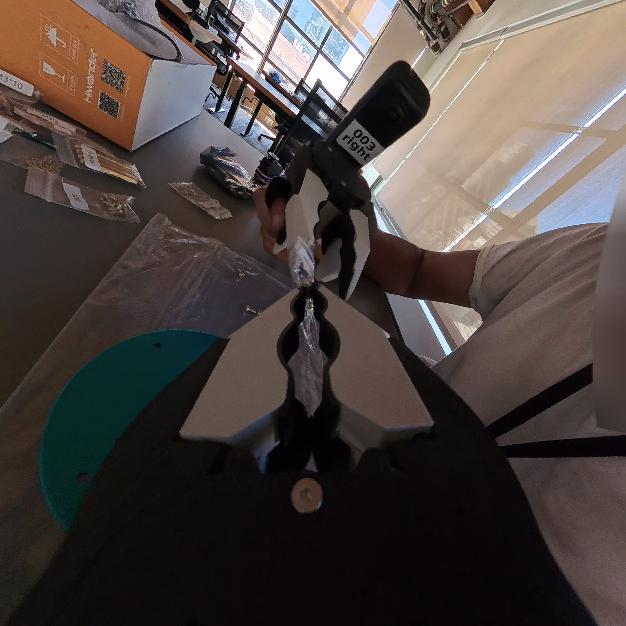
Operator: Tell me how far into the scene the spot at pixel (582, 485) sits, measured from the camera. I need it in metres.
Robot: Approximately 0.234 m.
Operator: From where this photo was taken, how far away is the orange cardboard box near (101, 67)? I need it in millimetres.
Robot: The orange cardboard box near (101, 67) sits about 229 mm away.
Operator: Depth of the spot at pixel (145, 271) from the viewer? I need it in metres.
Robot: About 0.190 m.
